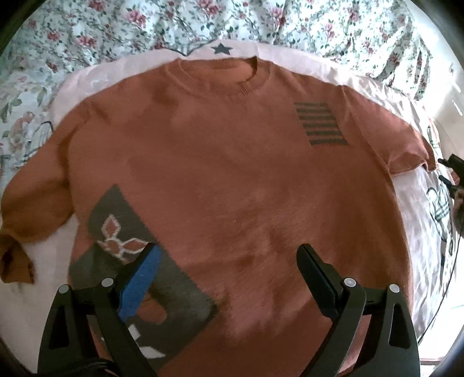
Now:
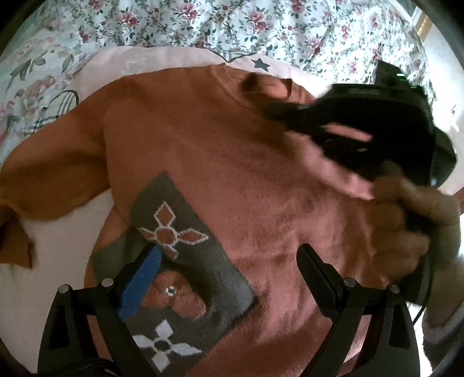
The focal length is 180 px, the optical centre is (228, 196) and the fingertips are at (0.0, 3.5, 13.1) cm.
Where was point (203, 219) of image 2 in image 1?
[150, 227]
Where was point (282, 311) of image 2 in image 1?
[251, 319]
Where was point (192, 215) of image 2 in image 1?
[138, 224]
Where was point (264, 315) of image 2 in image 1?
[226, 325]
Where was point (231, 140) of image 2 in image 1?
[188, 138]
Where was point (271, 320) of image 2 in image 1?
[237, 330]
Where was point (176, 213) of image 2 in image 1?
[122, 224]
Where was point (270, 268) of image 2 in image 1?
[231, 272]
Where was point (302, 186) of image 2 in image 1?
[271, 175]
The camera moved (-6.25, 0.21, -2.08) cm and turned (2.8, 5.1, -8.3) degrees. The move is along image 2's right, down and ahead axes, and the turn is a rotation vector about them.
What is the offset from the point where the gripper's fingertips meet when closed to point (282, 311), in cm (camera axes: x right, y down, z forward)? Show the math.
Match in image 1: (251, 319)
Lens distortion: too large to triangulate
Estimated depth: about 14.7 cm
Right of the camera: about 5.4 cm
Down from the camera: about 11.4 cm
From the fingertips = (right, down, depth) - fingertips = (5.4, 11.4, 14.7) - (0.0, 3.5, 13.1) = (5.4, 7.9, 1.6) cm
If I closed now, would that point be between the fingertips? no
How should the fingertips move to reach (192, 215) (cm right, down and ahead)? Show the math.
Match in image 1: (138, 224)
Lens distortion: too large to triangulate
Estimated depth: about 15.7 cm
Right of the camera = (x - centre x) * depth / focal length = (192 - 228) * 15.7 / 180 = -3.1 cm
Down from the camera = (y - centre y) * depth / focal length = (215 - 196) * 15.7 / 180 = 1.7 cm
From the fingertips = (right, down, depth) - fingertips = (-3.1, 1.7, 15.7) - (0.0, 3.5, 13.1) = (-3.1, -1.8, 2.6) cm
If I closed now, would that point be between the fingertips? no
